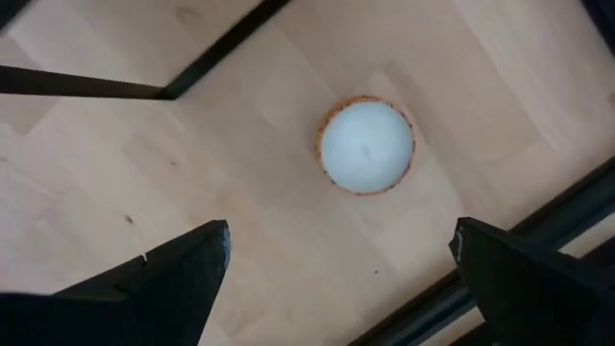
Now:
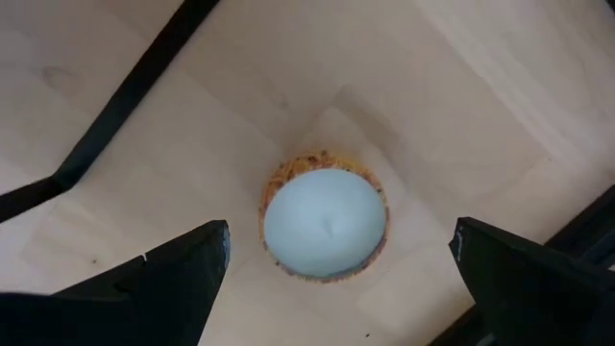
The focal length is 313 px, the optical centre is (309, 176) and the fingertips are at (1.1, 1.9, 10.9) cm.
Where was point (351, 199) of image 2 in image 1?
[387, 135]
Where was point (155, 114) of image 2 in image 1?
[249, 56]
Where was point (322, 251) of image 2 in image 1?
[359, 169]
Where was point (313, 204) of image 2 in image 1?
[360, 132]
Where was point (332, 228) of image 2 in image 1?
[369, 154]
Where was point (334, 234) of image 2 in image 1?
[371, 159]
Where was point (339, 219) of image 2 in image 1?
[376, 149]
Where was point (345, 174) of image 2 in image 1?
[388, 109]
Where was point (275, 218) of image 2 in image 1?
[330, 136]
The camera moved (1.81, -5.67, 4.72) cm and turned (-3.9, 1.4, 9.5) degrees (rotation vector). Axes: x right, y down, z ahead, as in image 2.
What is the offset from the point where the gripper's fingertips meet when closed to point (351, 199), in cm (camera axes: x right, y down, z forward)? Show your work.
Match in image 1: (387, 135)
Lens distortion: small
Corrected for the turn = (387, 135) rotated by (3.9, -1.4, -9.5) degrees = (370, 102)
Parallax in y = 102 - 199 = -97 px
Pixels from centre = 102 - 176 = -74 px
Depth = (focal length · move down - pixels from centre · move ahead) / parallax = (313 · (-5.67) - (-74) · 4.72) / (-97) = (-1774.71 - (-349.28)) / (-97) = -1425.43 / (-97) = 14.7 cm
Right of the camera = (x - centre x) · depth / focal length = (351 - 309) · 14.7 / 313 = 2.0 cm
Down from the camera = (y - centre y) · depth / focal length = (199 - 176) · 14.7 / 313 = 1.1 cm
Offset = (right, down, depth) - fingertips = (2.0, 1.1, 14.7) - (1.1, 1.9, 10.9) = (0.9, -0.8, 3.8) cm
Between the fingers? no
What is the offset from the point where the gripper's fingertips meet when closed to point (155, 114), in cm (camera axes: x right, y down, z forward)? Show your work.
Match in image 1: (249, 56)
Lens distortion: small
Corrected for the turn = (249, 56) rotated by (3.9, -1.4, -9.5) degrees = (218, 43)
Parallax in y = 43 - 114 = -71 px
Pixels from centre = 43 - 176 = -133 px
Depth = (focal length · move down - pixels from centre · move ahead) / parallax = (313 · (-5.67) - (-133) · 4.72) / (-71) = (-1774.71 - (-627.76)) / (-71) = -1146.95 / (-71) = 16.2 cm
Right of the camera = (x - centre x) · depth / focal length = (155 - 309) · 16.2 / 313 = -8.0 cm
Down from the camera = (y - centre y) · depth / focal length = (114 - 176) · 16.2 / 313 = -3.2 cm
Offset = (right, down, depth) - fingertips = (-8.0, -3.2, 16.2) - (1.1, 1.9, 10.9) = (-9.1, -5.1, 5.3) cm
Between the fingers? no
